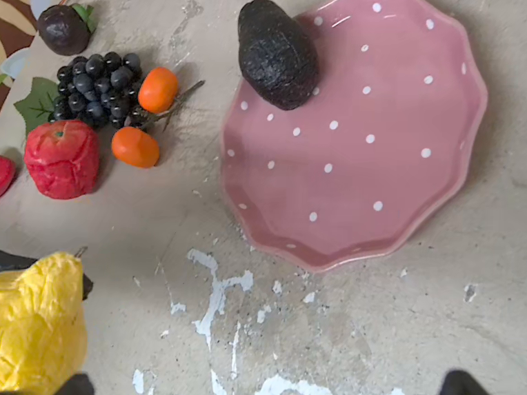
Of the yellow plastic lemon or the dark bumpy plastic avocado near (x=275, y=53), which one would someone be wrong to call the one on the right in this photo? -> The yellow plastic lemon.
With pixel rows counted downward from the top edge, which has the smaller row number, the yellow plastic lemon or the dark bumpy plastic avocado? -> The dark bumpy plastic avocado.
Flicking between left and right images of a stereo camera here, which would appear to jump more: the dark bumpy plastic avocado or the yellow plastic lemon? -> The yellow plastic lemon.
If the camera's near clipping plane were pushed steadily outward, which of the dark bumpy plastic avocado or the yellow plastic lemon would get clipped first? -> The yellow plastic lemon.
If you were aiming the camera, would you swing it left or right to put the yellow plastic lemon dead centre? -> Left.
